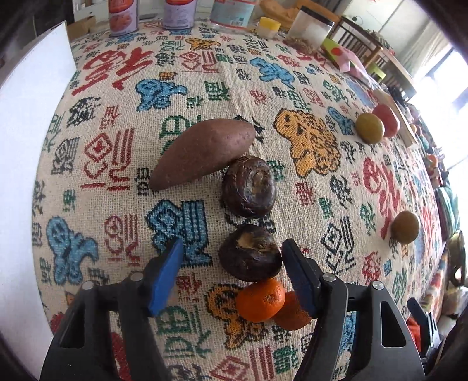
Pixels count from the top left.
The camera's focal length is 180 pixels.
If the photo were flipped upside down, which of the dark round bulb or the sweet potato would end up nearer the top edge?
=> the dark round bulb
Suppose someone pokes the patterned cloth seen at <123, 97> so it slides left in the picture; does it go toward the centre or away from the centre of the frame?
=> away from the centre
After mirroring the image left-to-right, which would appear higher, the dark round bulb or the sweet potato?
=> the sweet potato
